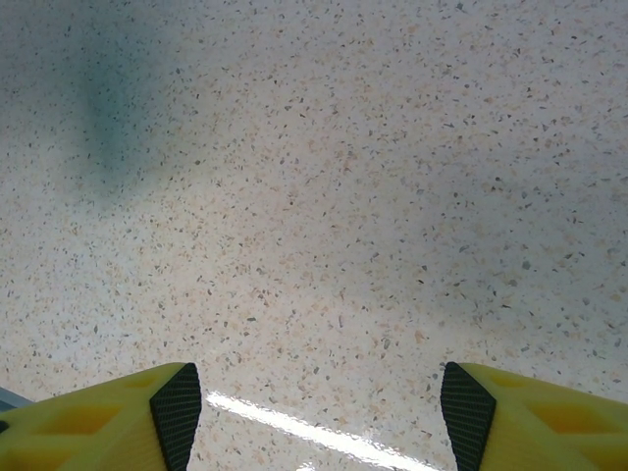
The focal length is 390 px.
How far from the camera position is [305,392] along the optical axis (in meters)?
0.21

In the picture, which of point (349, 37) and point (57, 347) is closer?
point (349, 37)

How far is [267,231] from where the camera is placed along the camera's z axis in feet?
0.76

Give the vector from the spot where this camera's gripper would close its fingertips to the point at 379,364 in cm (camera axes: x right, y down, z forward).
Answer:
(3.2, 3.0, 10.5)

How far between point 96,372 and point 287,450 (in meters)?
0.15

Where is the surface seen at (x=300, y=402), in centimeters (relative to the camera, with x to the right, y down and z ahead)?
(-0.8, 8.9, 20.9)

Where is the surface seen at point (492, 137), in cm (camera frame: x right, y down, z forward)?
(9.0, -5.2, 19.4)

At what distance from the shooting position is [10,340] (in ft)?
0.97

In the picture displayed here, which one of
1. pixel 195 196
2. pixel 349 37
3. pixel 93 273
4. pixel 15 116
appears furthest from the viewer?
pixel 15 116

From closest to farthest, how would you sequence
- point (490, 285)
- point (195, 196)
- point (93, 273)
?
1. point (490, 285)
2. point (195, 196)
3. point (93, 273)

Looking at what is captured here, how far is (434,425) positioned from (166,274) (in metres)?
0.18

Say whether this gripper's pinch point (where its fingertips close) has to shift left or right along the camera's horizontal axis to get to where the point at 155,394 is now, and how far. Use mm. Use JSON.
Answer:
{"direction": "left", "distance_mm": 31}

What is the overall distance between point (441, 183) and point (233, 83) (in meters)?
0.15

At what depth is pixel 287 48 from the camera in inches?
9.63

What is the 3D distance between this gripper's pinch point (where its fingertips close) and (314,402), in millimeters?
126

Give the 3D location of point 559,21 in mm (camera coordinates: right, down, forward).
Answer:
(122, -109, 190)

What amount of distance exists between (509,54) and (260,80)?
0.15m

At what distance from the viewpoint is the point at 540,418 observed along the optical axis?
0.221 ft

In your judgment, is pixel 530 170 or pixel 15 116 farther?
pixel 15 116

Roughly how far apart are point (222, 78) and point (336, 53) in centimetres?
8.1

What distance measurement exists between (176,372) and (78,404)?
0.73 inches

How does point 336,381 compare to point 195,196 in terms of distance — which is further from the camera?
point 195,196

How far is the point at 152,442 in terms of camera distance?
0.227 feet

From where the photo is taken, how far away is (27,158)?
1.053 ft

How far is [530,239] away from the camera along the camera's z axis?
0.18 metres

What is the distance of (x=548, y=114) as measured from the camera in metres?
0.19

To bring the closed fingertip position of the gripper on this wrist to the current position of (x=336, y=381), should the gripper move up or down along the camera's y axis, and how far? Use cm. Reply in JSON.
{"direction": "down", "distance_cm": 4.1}
